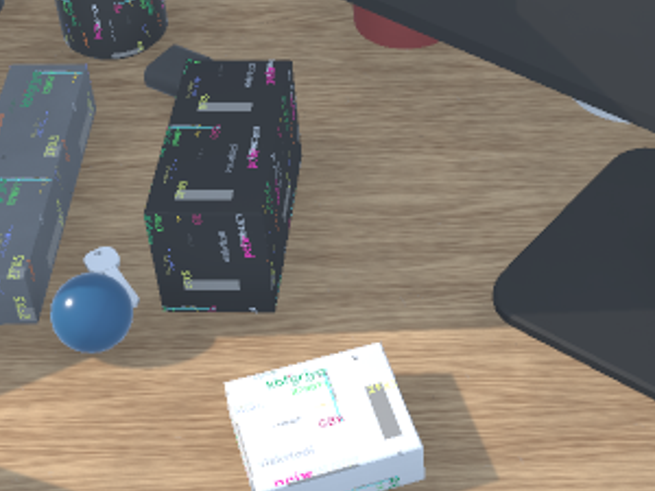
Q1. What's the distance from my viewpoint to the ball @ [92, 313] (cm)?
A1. Approximately 81.4 cm

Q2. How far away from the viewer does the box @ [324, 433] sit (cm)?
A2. Approximately 75.7 cm

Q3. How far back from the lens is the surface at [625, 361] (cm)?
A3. Approximately 79.6 cm

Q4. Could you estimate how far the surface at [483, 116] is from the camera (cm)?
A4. Approximately 96.4 cm

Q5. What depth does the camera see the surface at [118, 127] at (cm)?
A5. Approximately 98.1 cm

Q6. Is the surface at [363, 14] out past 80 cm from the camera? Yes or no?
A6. Yes

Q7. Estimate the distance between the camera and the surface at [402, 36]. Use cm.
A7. Approximately 101.4 cm

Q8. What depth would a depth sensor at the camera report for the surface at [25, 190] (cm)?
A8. Approximately 88.5 cm

